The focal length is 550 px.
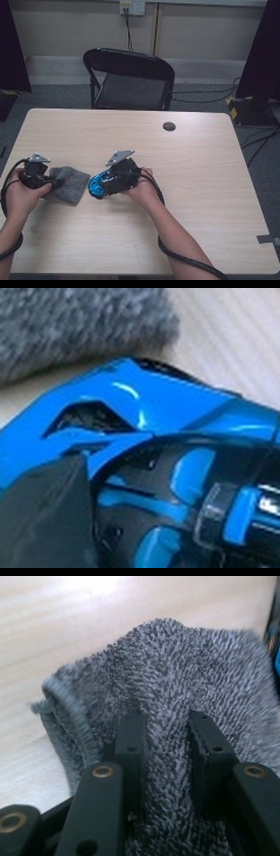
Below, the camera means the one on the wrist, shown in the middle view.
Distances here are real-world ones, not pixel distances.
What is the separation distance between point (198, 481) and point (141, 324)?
5.9 cm

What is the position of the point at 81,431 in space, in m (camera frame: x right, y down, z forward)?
(-0.012, 0.001, 0.122)

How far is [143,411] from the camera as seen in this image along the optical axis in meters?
0.122

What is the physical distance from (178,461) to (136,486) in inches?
0.40

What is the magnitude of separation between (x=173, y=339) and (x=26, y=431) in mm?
58

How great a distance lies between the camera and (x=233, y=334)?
164 mm

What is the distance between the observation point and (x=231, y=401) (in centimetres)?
12.1

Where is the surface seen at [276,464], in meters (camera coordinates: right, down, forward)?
(0.028, 0.007, 0.108)

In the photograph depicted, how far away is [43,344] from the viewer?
0.152 meters

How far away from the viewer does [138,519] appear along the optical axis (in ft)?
0.350

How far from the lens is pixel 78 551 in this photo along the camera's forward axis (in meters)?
0.084

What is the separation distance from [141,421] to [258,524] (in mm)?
36

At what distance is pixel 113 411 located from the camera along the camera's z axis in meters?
0.124

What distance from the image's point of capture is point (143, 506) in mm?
109

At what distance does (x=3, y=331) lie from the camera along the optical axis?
0.496ft

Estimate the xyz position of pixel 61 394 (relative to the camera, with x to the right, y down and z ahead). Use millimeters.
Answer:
(-17, -8, 130)

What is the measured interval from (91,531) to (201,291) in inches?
4.19
